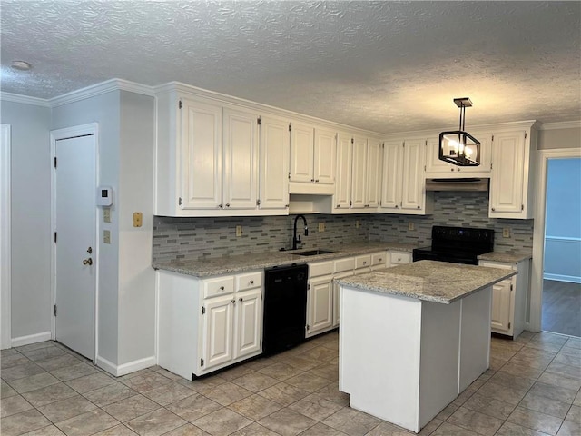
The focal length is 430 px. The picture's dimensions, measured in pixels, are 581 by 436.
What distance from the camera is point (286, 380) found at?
3.45 metres

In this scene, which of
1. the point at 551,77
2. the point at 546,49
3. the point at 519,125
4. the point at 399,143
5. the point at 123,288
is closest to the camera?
the point at 546,49

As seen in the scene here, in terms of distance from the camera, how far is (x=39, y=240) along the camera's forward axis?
13.5ft

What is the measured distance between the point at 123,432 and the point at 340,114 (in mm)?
3298

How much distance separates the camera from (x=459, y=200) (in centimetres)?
541

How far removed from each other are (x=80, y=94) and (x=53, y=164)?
0.87m

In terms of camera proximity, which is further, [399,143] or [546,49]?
[399,143]

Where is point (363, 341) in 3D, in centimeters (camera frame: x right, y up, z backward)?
(50, -84, -293)

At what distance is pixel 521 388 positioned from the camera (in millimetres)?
3371

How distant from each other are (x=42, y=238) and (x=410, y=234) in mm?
4351

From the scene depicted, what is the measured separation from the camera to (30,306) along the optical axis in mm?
4098

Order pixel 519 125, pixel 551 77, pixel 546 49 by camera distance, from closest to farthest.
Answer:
pixel 546 49
pixel 551 77
pixel 519 125

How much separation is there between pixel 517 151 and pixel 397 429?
3301 millimetres

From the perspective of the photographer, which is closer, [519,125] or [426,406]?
[426,406]

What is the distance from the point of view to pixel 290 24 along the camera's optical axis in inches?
83.7

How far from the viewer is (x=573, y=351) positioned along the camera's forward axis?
4.23 meters

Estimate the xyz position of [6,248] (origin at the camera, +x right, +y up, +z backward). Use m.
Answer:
(-2.60, -0.28, -3.95)

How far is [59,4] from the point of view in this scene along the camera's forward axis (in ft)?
6.47

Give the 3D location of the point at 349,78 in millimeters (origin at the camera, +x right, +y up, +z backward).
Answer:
(412, 981, -3039)

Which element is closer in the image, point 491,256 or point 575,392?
point 575,392

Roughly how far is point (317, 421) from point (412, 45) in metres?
2.36

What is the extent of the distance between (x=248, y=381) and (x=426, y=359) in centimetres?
142

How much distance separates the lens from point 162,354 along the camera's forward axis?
11.9 feet
